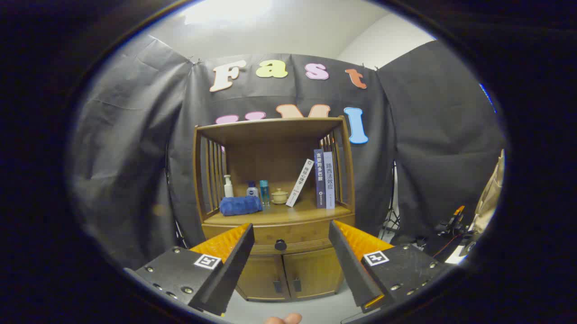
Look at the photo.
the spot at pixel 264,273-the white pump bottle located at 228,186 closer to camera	spot at pixel 264,273
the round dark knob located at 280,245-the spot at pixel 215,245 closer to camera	spot at pixel 215,245
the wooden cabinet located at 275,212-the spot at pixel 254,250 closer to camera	spot at pixel 254,250
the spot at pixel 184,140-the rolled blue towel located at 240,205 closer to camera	rolled blue towel located at 240,205
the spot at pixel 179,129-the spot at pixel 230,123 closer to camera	spot at pixel 230,123
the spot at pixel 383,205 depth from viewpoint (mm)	996
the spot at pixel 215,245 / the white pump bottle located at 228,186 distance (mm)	673
